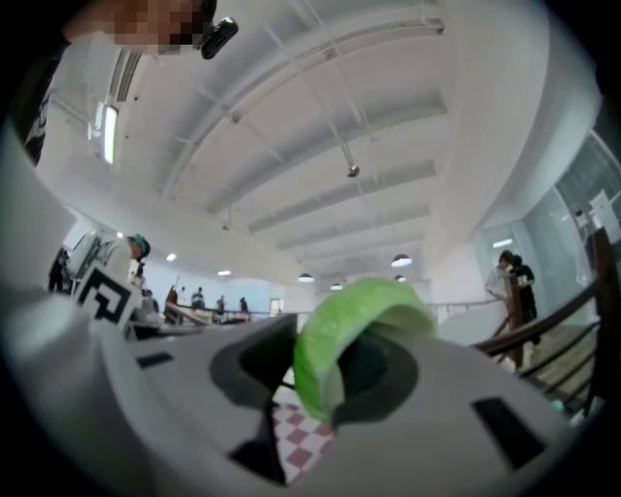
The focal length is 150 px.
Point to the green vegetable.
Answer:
(353,335)

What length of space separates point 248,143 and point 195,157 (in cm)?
102.8

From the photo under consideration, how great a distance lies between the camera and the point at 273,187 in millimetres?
3214

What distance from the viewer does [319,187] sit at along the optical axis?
3.32m

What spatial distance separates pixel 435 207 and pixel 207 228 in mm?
6820

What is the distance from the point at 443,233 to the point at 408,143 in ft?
8.44

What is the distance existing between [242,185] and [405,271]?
7315mm

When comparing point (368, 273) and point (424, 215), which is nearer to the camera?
point (424, 215)

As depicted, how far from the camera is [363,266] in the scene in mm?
7035

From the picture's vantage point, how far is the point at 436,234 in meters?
3.70

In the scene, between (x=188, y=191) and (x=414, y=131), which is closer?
(x=414, y=131)

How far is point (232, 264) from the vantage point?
4856 mm

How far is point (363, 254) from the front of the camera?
20.506ft

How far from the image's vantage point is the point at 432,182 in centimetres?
280.1

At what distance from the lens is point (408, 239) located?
16.474 feet

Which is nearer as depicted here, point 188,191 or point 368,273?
point 188,191

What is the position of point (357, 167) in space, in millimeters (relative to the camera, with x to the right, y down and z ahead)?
(571, -1029, 1758)

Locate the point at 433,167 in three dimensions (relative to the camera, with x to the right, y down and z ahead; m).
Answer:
(2.667, -1.749, 2.516)
